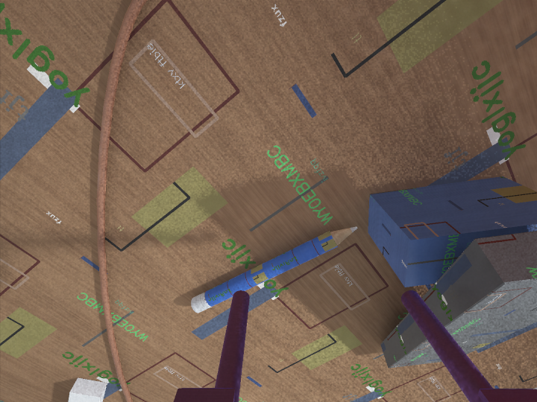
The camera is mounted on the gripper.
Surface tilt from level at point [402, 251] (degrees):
90
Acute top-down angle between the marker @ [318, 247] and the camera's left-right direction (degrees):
30
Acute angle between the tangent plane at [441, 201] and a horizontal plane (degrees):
90
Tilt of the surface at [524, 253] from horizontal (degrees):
66
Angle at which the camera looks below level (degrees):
64
